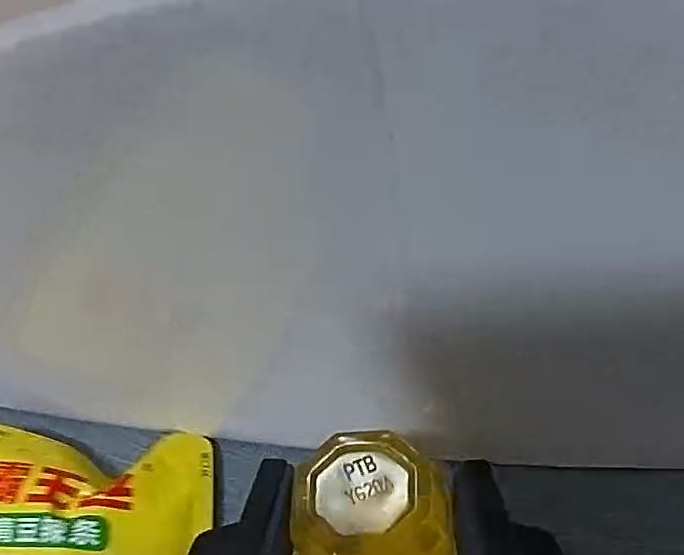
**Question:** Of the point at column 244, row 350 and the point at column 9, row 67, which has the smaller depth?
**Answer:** point at column 9, row 67

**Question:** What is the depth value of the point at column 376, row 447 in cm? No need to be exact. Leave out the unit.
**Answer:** 11

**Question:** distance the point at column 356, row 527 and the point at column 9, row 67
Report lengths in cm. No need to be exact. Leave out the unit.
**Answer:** 10

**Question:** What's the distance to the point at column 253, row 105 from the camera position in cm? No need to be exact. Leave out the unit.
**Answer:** 8

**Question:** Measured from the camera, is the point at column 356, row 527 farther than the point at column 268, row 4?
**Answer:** Yes

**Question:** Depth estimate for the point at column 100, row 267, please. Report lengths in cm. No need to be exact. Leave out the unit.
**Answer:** 11

